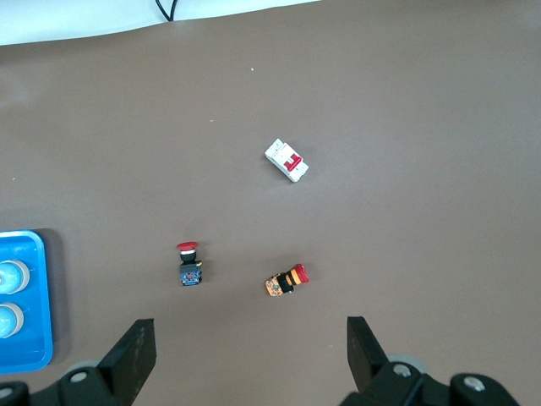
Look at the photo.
Find the depth of the bells at (9,275).
Approximately 0.596 metres
Based on this photo, what's the distance between the spot at (19,130) and the bells at (9,275)?
Approximately 0.278 metres
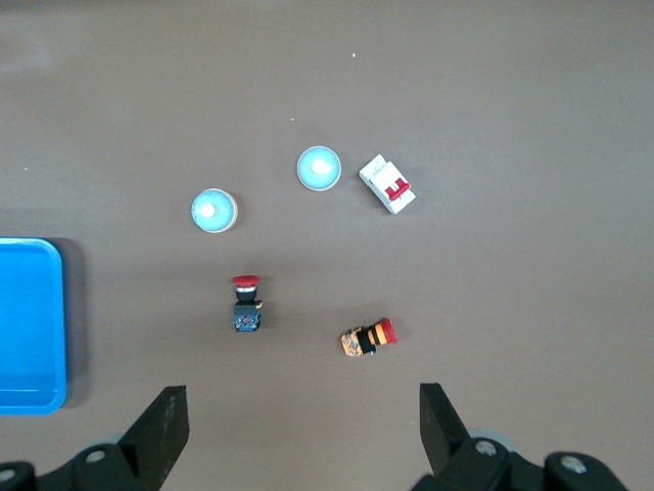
Find the depth of the blue tray at (29,326).
Approximately 0.600 metres
Based on this photo, what's the distance between the white-and-red breaker at (388,184) and the blue tray at (29,326)?
Approximately 0.581 metres
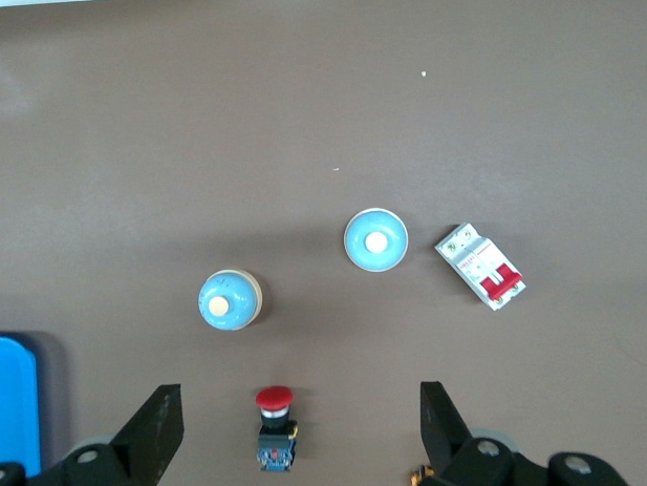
Find the depth of the red push button at (275,425).
Approximately 0.411 metres
Based on this photo, what's the distance between the spot at (250,461) and the red push button at (275,425)?
Approximately 0.075 metres
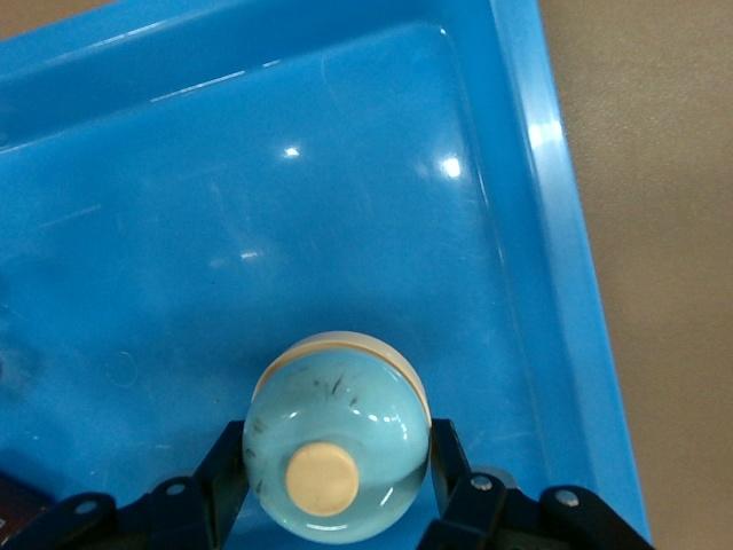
Find the depth of the spot at (683,291).
Approximately 0.170 metres
Based on this photo, what's the distance between the tray floor at (344,172) and the blue bell at (332,413)?
Approximately 0.099 metres
